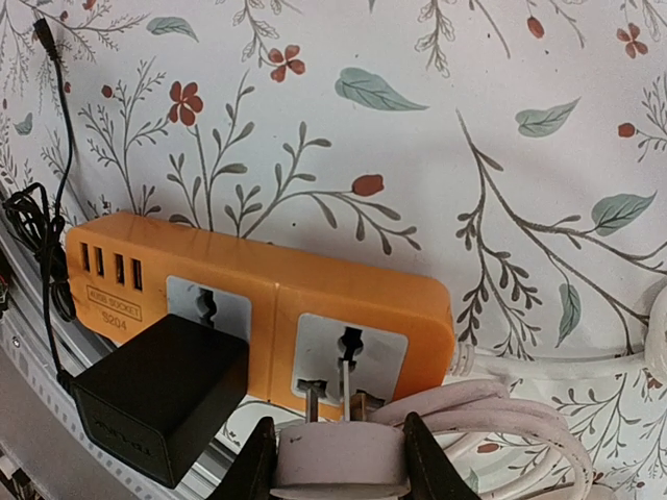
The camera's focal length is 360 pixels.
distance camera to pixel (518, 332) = 12.3 cm
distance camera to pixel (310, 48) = 11.3 cm
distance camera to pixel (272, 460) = 7.3 cm
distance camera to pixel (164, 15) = 12.0 cm
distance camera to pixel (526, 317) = 12.0 cm
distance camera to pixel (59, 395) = 21.3 cm
